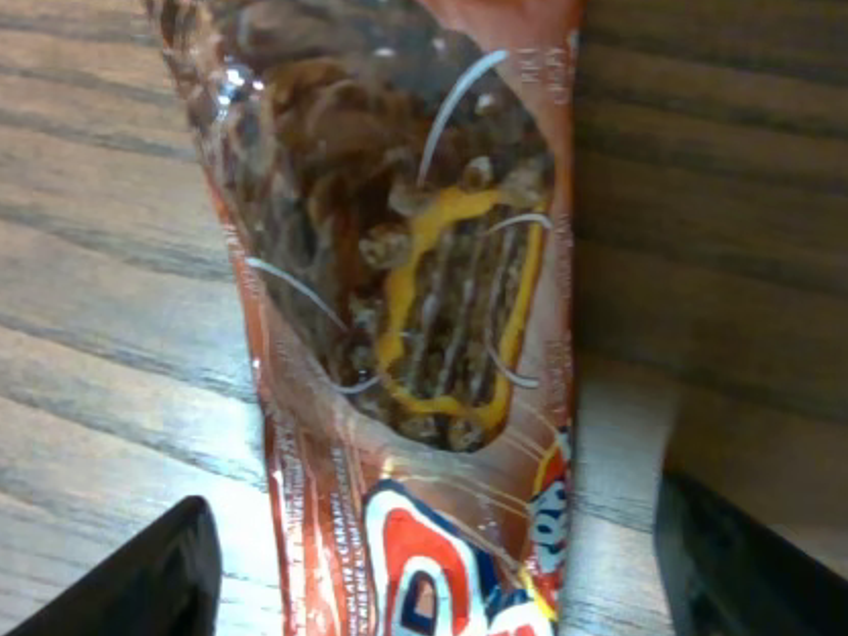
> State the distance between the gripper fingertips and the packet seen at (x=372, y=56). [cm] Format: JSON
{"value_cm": 6.6}
